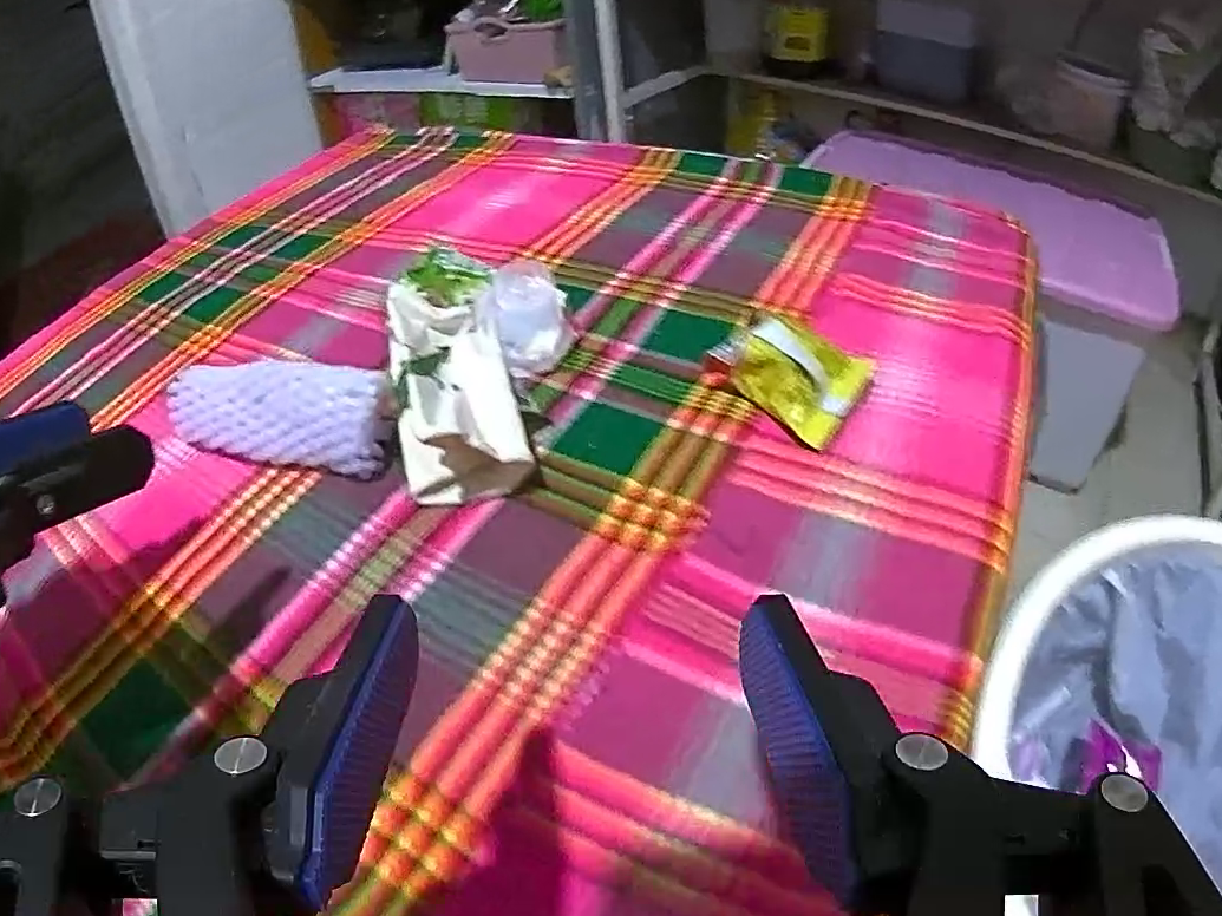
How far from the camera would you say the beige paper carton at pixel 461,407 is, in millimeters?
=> Approximately 253 mm.
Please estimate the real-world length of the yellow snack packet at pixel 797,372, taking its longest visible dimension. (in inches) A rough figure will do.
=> Estimated 2 in.
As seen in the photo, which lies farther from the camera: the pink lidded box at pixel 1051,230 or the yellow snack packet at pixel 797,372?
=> the pink lidded box
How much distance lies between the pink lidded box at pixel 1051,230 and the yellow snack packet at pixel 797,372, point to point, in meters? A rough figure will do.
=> It's about 0.75 m.
